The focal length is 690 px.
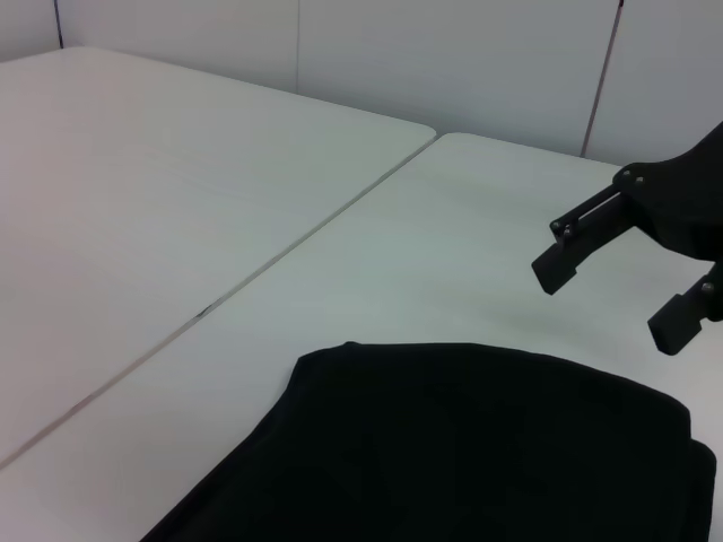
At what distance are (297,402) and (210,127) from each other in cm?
46.8

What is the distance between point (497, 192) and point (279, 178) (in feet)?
0.699

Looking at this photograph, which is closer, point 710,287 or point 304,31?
point 710,287

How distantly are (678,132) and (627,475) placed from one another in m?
0.513

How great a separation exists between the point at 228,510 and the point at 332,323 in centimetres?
17.0

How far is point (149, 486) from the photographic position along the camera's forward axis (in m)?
0.333

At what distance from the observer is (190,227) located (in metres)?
0.563

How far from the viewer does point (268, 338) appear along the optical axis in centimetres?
44.4

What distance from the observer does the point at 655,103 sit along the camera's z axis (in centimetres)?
73.8

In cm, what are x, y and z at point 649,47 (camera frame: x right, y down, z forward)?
(30.4, -23.4, 71.7)

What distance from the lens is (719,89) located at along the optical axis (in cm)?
70.8

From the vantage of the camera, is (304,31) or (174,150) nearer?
(174,150)

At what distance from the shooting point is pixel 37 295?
0.452 metres

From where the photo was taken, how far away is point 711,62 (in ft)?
2.294

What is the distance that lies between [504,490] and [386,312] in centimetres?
17.3

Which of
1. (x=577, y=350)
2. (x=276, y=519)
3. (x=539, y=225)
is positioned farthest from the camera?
(x=539, y=225)

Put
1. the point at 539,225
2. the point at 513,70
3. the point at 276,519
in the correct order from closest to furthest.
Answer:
the point at 276,519
the point at 539,225
the point at 513,70

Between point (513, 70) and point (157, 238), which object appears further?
point (513, 70)

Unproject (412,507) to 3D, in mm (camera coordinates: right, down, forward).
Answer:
(28, 110, 325)

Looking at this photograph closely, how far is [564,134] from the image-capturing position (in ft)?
2.605

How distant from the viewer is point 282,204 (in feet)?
2.013

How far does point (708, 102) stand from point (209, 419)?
616 millimetres

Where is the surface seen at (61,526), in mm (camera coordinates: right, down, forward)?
(-130, 112, 309)
